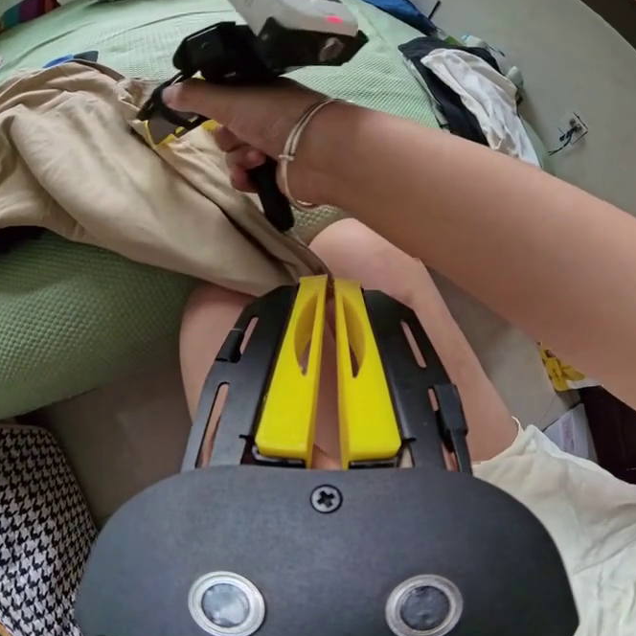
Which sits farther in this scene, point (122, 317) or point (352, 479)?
point (122, 317)

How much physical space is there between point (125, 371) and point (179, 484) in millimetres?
319

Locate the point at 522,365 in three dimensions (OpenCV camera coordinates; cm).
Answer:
(92.9, 23.8, 100.7)

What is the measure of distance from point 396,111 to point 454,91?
5.55 inches

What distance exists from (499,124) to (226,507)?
1.916 ft

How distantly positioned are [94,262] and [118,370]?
13.4 cm

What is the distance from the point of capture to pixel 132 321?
0.254 meters

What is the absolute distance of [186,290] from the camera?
266 mm

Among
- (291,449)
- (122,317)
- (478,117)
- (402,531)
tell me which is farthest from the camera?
(478,117)

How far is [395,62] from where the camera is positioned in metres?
0.453

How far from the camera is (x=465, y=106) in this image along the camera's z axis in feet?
1.167

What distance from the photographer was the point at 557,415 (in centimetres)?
99.9

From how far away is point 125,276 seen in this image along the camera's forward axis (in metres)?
0.239

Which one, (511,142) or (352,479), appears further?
(511,142)

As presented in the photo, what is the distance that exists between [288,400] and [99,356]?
0.978 feet

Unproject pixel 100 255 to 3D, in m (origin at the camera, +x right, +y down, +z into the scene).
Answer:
(-0.235, -0.061, 0.229)

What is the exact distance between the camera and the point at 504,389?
0.957 m

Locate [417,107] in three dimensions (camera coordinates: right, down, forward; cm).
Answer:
(19.6, -41.8, 41.1)

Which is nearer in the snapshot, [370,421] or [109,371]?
[370,421]

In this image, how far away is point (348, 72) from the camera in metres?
0.382

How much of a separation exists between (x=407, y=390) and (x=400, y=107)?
0.539 meters

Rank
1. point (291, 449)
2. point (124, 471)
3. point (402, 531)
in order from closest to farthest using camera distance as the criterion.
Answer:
point (402, 531)
point (291, 449)
point (124, 471)

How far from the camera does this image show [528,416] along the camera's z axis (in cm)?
95.3
